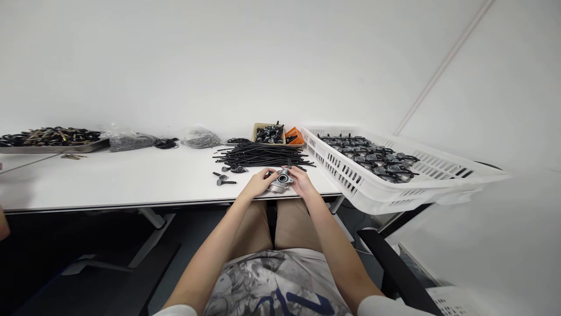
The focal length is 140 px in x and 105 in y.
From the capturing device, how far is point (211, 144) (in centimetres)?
66.6

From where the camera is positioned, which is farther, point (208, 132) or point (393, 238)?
point (393, 238)

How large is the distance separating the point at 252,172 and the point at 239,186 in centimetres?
8.9

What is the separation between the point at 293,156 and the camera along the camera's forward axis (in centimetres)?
58.2

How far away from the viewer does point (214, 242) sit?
0.911ft

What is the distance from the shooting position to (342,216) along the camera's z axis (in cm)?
114.3

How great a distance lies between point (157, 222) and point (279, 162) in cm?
96.5

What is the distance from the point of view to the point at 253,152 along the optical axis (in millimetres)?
560

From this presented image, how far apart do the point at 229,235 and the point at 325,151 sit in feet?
1.38

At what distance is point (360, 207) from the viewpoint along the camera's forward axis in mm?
362

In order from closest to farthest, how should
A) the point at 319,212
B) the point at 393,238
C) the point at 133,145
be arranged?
1. the point at 319,212
2. the point at 133,145
3. the point at 393,238

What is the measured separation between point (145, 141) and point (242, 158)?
0.47m

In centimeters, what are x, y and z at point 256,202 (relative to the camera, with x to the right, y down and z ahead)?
(-11.7, 25.9, 60.2)

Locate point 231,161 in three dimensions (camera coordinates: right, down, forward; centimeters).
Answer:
(-20.3, 2.1, 53.5)

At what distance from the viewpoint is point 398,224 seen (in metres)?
0.73

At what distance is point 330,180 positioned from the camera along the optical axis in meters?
0.48

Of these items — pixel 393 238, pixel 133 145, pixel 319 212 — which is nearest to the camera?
pixel 319 212

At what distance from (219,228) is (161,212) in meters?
0.93

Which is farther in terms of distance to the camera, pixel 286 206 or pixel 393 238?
pixel 393 238

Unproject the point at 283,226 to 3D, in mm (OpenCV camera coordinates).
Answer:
(-2, 361, 548)

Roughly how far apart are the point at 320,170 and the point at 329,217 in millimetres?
248

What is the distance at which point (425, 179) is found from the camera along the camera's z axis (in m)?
0.55

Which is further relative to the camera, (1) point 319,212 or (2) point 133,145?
(2) point 133,145
